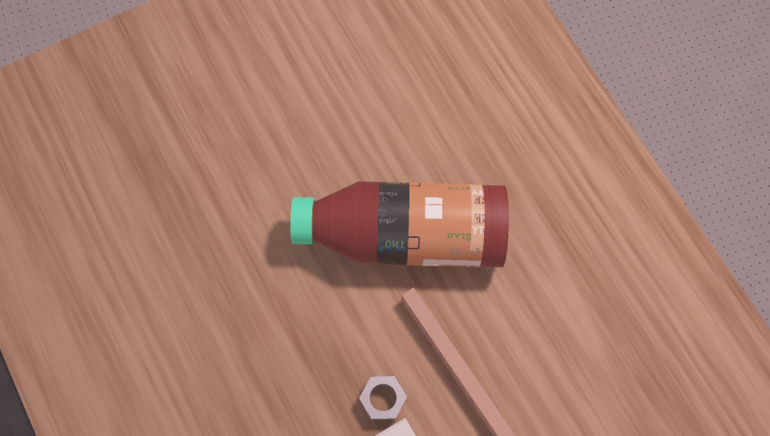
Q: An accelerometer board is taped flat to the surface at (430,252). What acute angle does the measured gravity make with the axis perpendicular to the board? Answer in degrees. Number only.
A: 60
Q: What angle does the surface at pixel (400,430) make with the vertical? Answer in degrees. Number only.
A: 89
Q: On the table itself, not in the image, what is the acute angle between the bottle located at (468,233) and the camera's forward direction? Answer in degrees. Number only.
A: 90
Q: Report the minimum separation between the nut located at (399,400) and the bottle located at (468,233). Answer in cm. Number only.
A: 7.0
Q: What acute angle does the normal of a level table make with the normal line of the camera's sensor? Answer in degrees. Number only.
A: 18
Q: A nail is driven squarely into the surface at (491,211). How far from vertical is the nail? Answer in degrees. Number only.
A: 3
